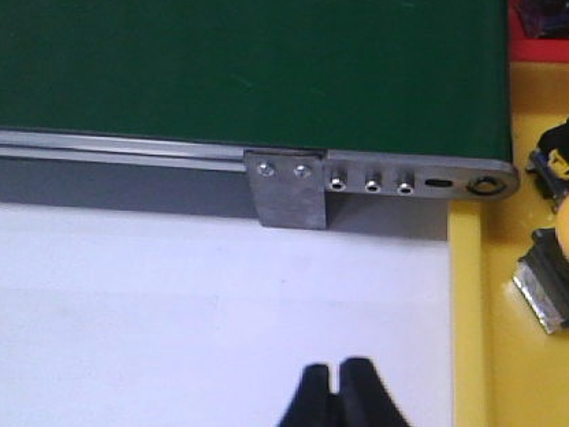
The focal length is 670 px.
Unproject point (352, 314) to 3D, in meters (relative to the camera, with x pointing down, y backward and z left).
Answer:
(0.048, -0.316, -0.032)

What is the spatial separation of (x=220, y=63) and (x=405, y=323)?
14.4 cm

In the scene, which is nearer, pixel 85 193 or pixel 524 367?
pixel 524 367

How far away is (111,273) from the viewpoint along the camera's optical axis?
0.334 meters

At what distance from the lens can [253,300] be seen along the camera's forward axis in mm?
323

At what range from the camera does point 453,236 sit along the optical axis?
299 millimetres

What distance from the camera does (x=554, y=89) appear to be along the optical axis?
0.343m

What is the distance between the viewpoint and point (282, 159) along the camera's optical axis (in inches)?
10.97

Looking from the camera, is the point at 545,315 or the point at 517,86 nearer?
the point at 545,315

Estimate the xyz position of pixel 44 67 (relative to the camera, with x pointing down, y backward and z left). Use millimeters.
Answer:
(-62, -301, 103)

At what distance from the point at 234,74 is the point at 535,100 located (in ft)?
0.536

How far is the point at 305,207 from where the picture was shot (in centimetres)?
31.5

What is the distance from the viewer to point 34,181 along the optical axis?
1.179ft

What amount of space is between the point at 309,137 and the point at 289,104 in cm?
1.8

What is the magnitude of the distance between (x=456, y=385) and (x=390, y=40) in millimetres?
151

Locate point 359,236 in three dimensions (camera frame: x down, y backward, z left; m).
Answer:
(0.011, -0.334, -0.037)

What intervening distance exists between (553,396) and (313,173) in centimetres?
14.5

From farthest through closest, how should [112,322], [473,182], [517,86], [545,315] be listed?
[517,86], [112,322], [545,315], [473,182]

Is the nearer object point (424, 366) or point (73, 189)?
point (424, 366)

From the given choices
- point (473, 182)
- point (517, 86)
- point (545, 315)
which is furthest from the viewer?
point (517, 86)

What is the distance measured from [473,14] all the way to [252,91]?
0.350ft

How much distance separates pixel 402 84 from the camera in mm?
287

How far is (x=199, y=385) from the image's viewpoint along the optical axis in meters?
0.306
